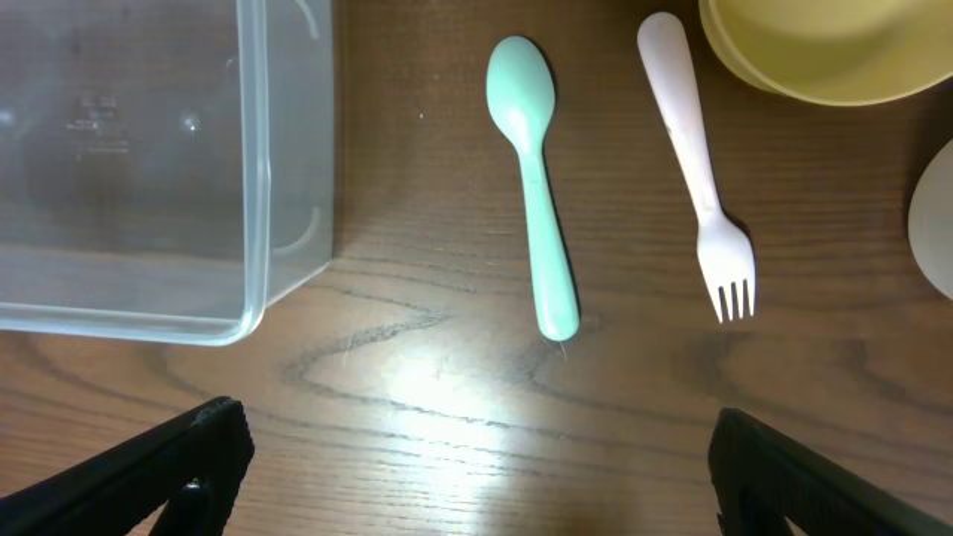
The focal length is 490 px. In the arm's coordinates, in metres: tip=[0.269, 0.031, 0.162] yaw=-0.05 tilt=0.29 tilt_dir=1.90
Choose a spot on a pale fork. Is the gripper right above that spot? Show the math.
Pale fork: pixel (725, 253)
Going straight down, the gripper lands at: (509, 280)
Error right in the image: about 0.108 m
Error up in the image: about 0.018 m
Image right, in the arm's axes = (cos(yaw), sin(yaw)) = (cos(-0.05), sin(-0.05)) = (0.999, -0.050)
Image up, in the arm's axes = (-sin(yaw), cos(yaw)) = (0.050, 0.999)
Move = error right * image right + error up * image up = 0.108 * (0.999, -0.050) + 0.018 * (0.050, 0.999) = (0.109, 0.013) m
Goal = tip + move = (0.269, 0.031) + (0.109, 0.013) = (0.378, 0.044) m
Length of the move = sqrt(0.109^2 + 0.013^2) = 0.110 m
Lined up (within 0.02 m)? 0.110 >= 0.02, so no
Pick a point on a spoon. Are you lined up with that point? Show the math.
Spoon: pixel (521, 94)
Going straight down, the gripper lands at: (509, 280)
Error right in the image: about 0.005 m
Error up in the image: about 0.096 m
Image right, in the arm's axes = (cos(yaw), sin(yaw)) = (cos(-0.05), sin(-0.05)) = (0.999, -0.050)
Image up, in the arm's axes = (-sin(yaw), cos(yaw)) = (0.050, 0.999)
Move = error right * image right + error up * image up = 0.005 * (0.999, -0.050) + 0.096 * (0.050, 0.999) = (0.010, 0.096) m
Goal = tip + move = (0.269, 0.031) + (0.010, 0.096) = (0.279, 0.127) m
Length of the move = sqrt(0.010^2 + 0.096^2) = 0.097 m
Lined up (within 0.02 m)? 0.097 >= 0.02, so no
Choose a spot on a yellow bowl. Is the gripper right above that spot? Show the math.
Yellow bowl: pixel (839, 52)
Going straight down, the gripper lands at: (509, 280)
Error right in the image: about 0.154 m
Error up in the image: about 0.114 m
Image right, in the arm's axes = (cos(yaw), sin(yaw)) = (cos(-0.05), sin(-0.05)) = (0.999, -0.050)
Image up, in the arm's axes = (-sin(yaw), cos(yaw)) = (0.050, 0.999)
Move = error right * image right + error up * image up = 0.154 * (0.999, -0.050) + 0.114 * (0.050, 0.999) = (0.160, 0.106) m
Goal = tip + move = (0.269, 0.031) + (0.160, 0.106) = (0.429, 0.137) m
Length of the move = sqrt(0.160^2 + 0.106^2) = 0.192 m
Lined up (within 0.02 m)? 0.192 >= 0.02, so no
